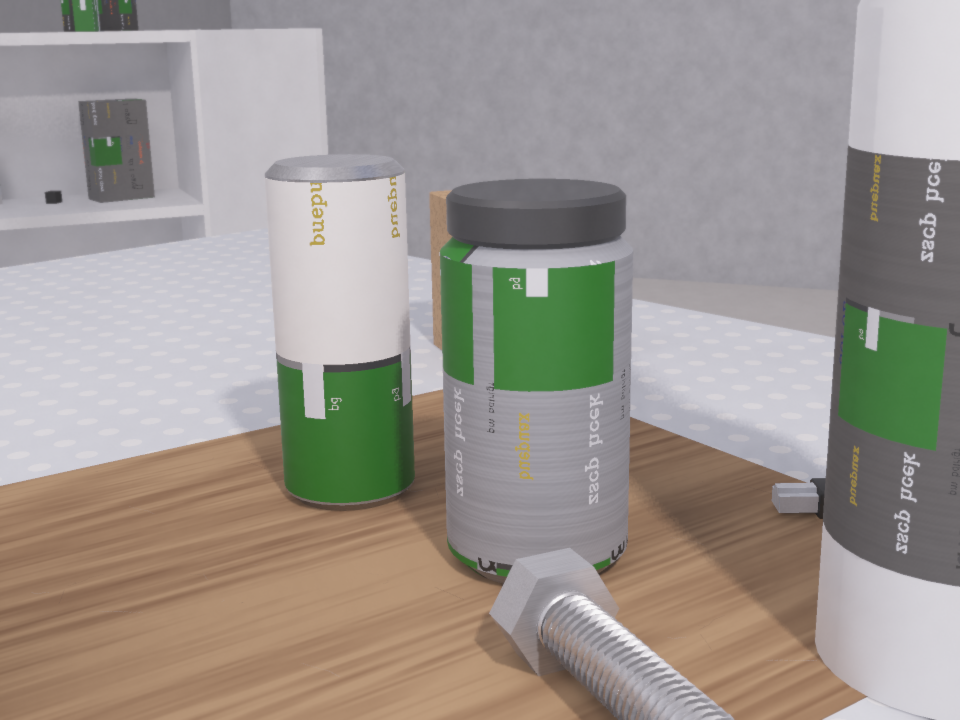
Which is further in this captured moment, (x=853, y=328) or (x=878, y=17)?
(x=853, y=328)

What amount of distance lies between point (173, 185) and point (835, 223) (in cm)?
236.7

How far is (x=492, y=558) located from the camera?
15.65 inches

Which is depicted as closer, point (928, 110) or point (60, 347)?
point (928, 110)

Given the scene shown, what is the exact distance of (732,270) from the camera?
13.066 ft

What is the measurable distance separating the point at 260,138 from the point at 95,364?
1.253m

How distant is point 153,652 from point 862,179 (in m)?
0.248

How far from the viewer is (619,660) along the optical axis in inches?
12.27

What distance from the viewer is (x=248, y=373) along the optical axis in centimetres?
65.8

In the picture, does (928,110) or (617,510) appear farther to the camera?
(617,510)

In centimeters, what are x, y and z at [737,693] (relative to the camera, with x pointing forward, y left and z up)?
(33.7, -7.3, -9.4)

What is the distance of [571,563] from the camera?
348mm

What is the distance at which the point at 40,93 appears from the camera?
6.725 feet

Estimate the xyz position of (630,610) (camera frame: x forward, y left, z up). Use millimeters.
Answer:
(386, -49, -81)

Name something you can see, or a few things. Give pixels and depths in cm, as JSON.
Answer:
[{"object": "jar", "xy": [536, 371], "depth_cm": 37.5}]

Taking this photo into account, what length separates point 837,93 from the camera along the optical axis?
12.194 feet

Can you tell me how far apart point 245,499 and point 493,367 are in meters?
0.152

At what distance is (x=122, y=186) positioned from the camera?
6.640ft
